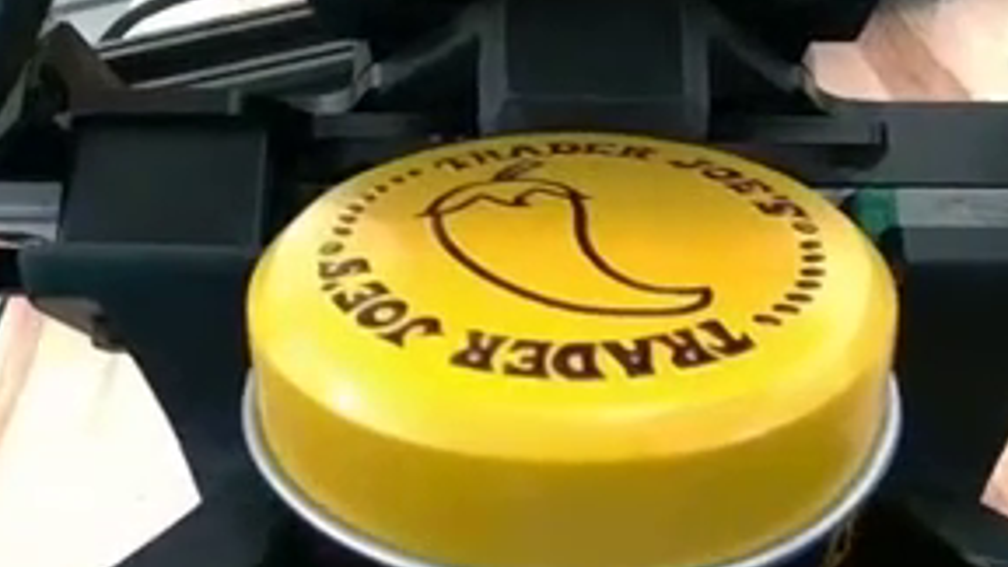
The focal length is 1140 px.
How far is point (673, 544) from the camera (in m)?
0.07
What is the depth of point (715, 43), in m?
0.12
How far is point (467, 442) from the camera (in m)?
0.07
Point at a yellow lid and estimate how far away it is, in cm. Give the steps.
Location: (568, 316)
Opposite edges: (253, 358), (890, 358)
Size in the image = 890 - 253 = 637 px
Physical size: about 4.3 cm
Depth = focal length * physical size / size in the image = 1140 * 4.3 / 637 = 7.7 cm
